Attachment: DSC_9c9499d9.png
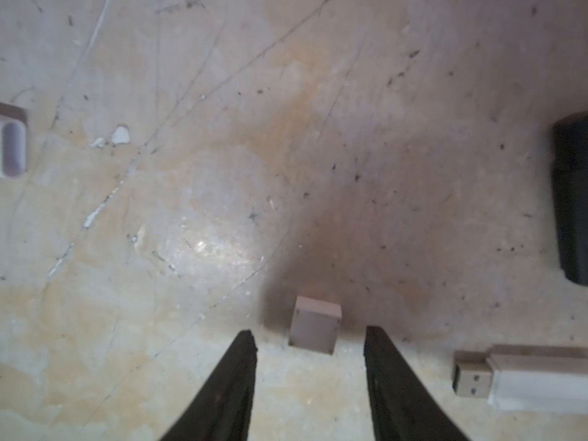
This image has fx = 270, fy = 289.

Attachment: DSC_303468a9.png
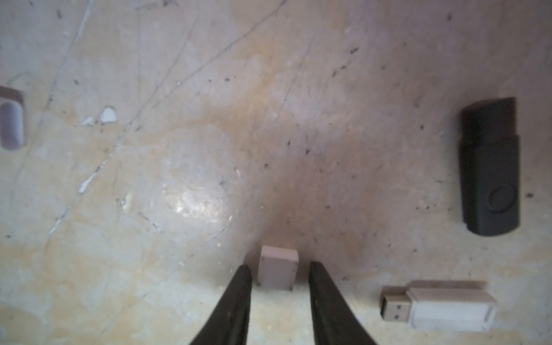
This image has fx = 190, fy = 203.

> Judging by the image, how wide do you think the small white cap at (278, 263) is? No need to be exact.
0.02m
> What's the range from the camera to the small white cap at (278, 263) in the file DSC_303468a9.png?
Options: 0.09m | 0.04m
0.09m
